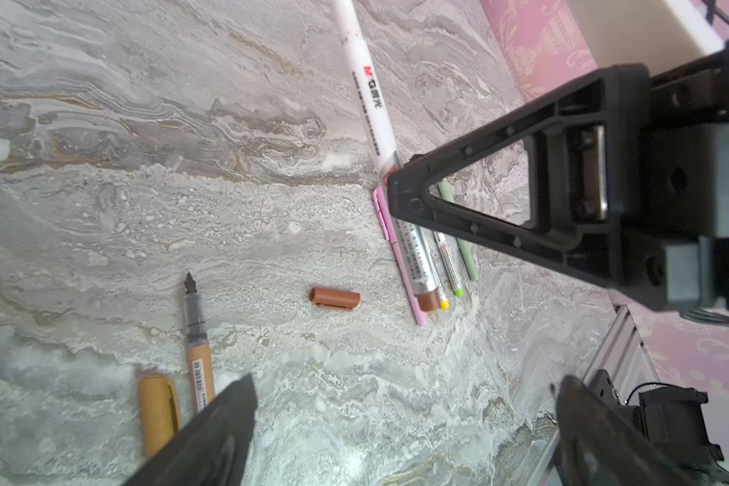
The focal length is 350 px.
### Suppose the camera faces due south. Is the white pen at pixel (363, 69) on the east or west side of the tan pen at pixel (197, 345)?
west

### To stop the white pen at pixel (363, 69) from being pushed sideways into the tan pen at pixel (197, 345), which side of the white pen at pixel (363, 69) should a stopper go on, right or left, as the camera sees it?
left

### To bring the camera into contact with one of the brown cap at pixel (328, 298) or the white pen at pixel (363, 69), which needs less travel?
the white pen

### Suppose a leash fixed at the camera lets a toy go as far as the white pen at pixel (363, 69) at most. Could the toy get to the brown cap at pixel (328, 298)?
no

